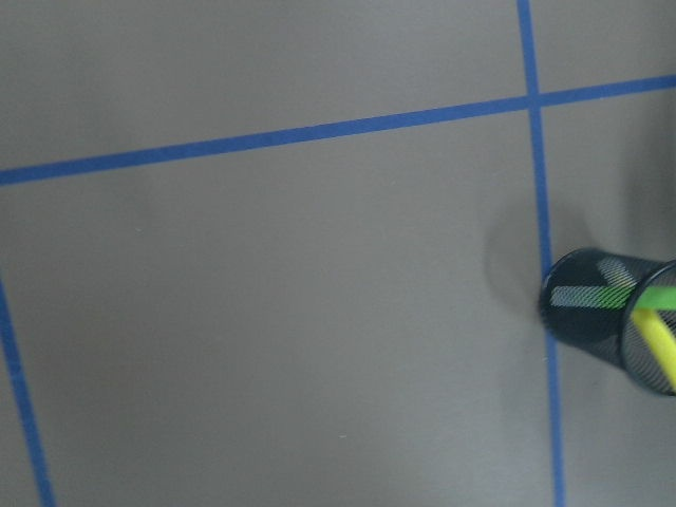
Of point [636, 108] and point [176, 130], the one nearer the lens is point [176, 130].
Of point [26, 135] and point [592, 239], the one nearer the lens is point [26, 135].
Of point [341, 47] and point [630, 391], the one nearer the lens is point [341, 47].
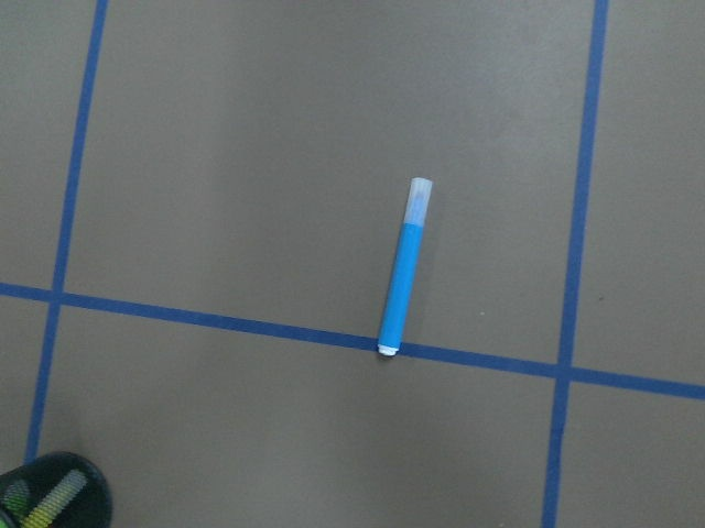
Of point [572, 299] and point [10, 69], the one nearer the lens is point [572, 299].
